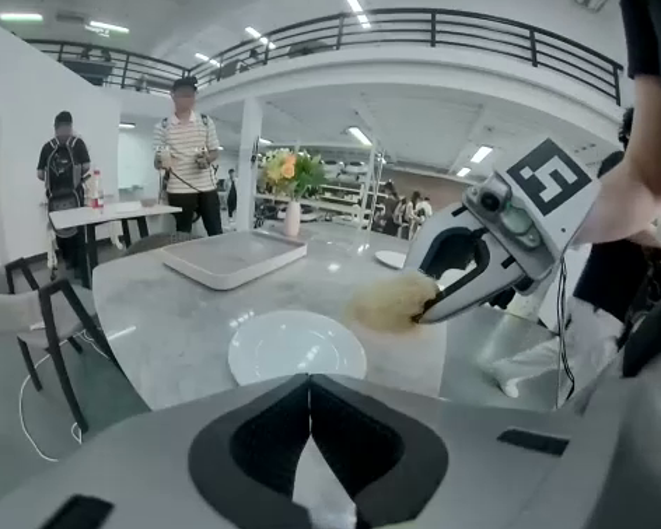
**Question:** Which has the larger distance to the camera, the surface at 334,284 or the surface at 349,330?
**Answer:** the surface at 334,284

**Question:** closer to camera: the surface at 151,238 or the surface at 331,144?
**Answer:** the surface at 151,238

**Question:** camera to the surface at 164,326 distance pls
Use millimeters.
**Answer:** about 217 millimetres

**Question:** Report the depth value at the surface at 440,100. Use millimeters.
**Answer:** about 2478 millimetres

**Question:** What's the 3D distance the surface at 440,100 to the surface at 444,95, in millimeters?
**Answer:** about 208 millimetres

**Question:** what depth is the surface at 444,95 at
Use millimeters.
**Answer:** about 2292 millimetres

